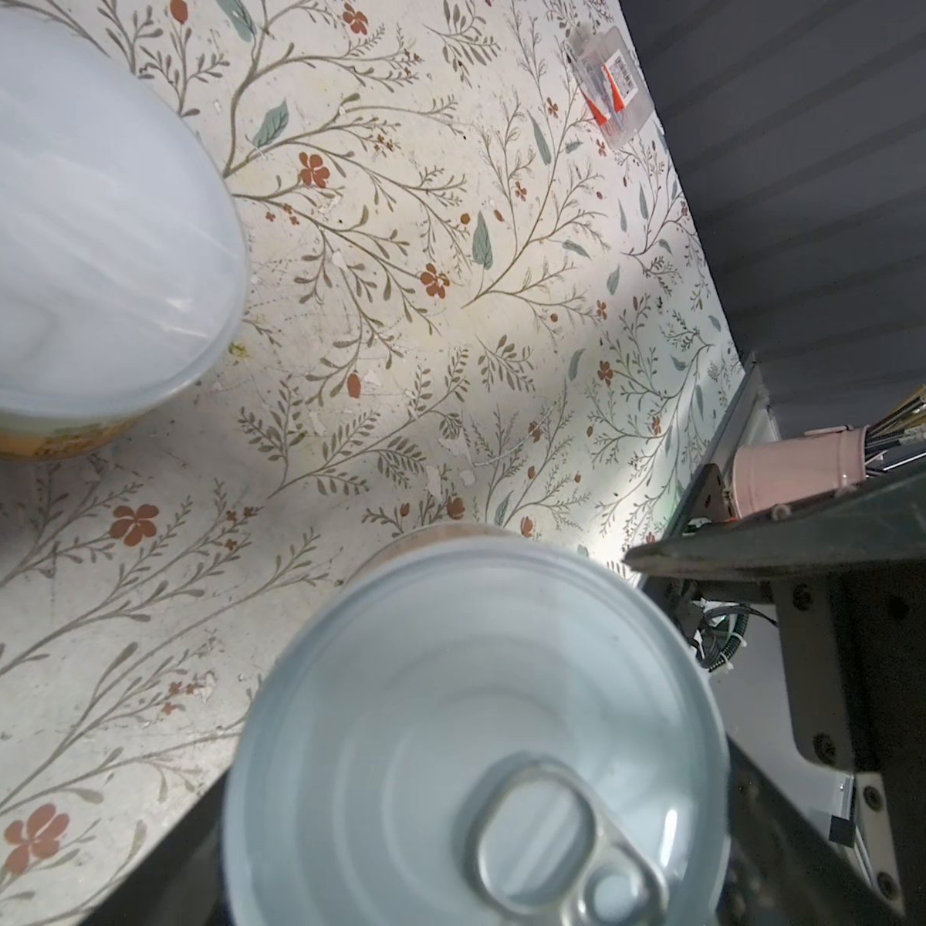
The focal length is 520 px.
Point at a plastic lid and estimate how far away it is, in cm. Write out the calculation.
Location: (481, 763)
Edges: (243, 731), (723, 731)
Size in pixels = 723 - 243 = 480 px
True size ≈ 7.1 cm
Depth = focal length × true size / size in pixels = 520 × 7.1 / 480 = 7.7 cm
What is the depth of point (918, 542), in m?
0.112
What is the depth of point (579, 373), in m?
0.370
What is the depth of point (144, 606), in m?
0.177
